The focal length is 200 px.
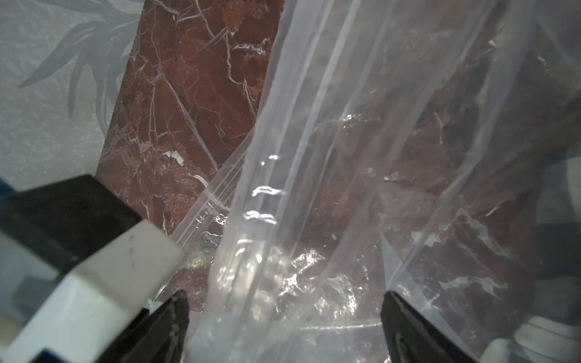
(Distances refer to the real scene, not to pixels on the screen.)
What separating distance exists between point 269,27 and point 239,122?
0.378 feet

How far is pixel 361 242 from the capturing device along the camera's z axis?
0.21 m

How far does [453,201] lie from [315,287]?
0.502ft

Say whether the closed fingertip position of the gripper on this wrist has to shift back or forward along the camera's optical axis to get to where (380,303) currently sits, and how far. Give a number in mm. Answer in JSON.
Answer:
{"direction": "forward", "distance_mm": 101}

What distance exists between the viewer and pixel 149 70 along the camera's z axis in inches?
14.60

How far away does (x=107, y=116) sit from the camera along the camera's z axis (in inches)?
18.27

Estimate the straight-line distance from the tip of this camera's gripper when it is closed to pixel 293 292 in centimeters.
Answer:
15.7

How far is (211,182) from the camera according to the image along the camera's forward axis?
0.30 metres

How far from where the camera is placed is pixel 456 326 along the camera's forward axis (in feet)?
0.56

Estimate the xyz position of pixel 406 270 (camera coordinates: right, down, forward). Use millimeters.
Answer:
(111, 76, 187)

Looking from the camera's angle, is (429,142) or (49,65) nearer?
(429,142)

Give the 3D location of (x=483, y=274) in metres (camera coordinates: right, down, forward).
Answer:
(0.159, 0.069, 0.163)

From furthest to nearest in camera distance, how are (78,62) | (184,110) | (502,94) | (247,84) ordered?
(78,62) → (184,110) → (247,84) → (502,94)

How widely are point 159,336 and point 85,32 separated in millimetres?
546

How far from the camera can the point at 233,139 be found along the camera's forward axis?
28.1 centimetres

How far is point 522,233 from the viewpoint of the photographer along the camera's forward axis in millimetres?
152

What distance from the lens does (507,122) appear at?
15.7 cm

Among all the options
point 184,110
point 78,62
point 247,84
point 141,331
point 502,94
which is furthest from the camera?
point 78,62

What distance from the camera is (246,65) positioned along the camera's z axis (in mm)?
273

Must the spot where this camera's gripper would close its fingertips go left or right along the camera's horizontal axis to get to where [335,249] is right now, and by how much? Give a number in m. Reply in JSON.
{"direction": "right", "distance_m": 0.053}

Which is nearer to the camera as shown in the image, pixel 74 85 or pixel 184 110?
pixel 184 110

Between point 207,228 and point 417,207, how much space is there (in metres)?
0.27

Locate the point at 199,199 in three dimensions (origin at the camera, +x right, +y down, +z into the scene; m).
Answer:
(-0.130, 0.024, 0.309)

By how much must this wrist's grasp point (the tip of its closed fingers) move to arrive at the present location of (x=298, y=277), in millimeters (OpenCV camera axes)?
(14, 52, 140)

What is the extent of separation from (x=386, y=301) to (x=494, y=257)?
0.14 metres

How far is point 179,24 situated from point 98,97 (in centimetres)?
25.9

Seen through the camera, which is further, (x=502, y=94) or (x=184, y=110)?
(x=184, y=110)
